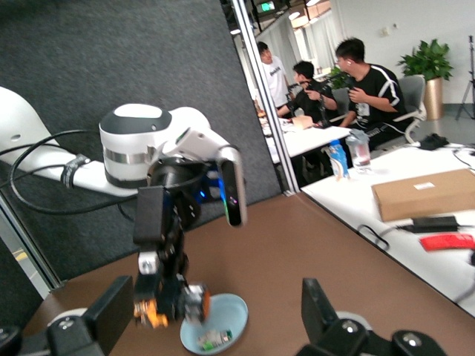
In the end effector frame, the vertical misalignment between the approach axis and the switch at (195, 302) is 4 inches down.
Along where the gripper points, the separation between its tips and the switch at (195, 302) is 7 inches.
